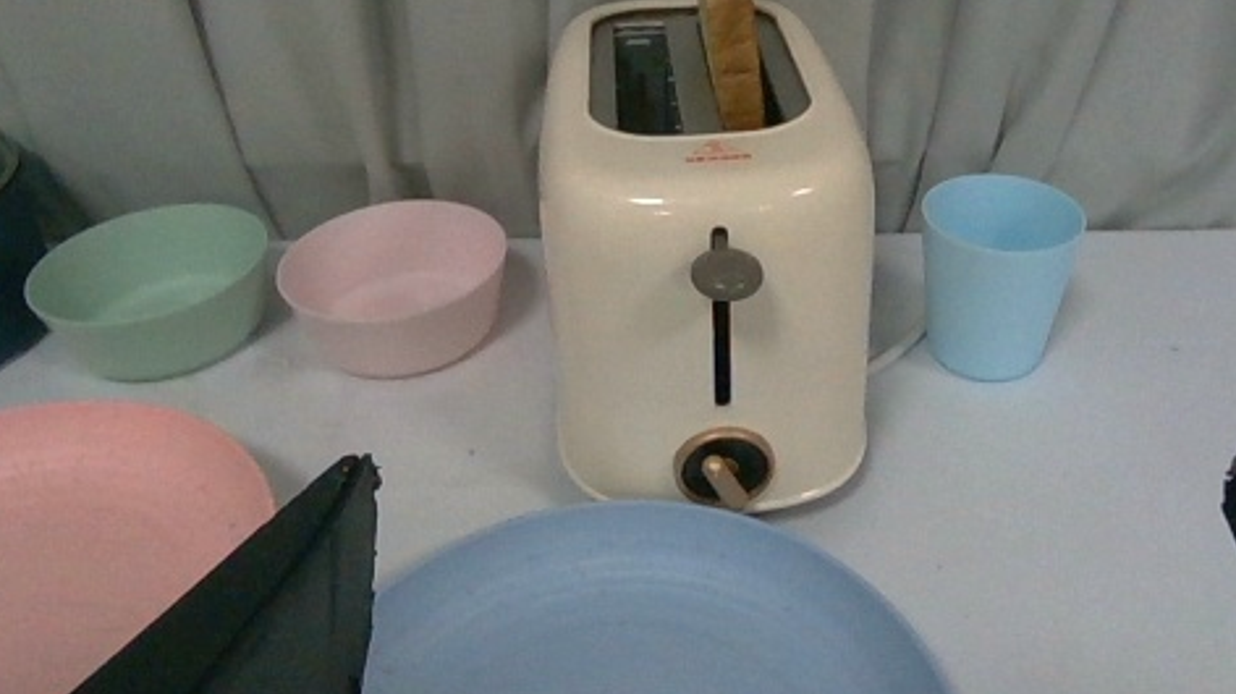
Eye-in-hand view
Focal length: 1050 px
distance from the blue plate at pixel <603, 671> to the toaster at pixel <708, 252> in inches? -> about 6.1 inches
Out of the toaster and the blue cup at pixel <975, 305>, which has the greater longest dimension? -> the toaster
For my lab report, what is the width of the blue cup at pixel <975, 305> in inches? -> about 2.6 inches
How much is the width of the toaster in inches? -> about 4.8 inches
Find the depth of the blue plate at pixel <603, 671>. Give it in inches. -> about 14.5 inches
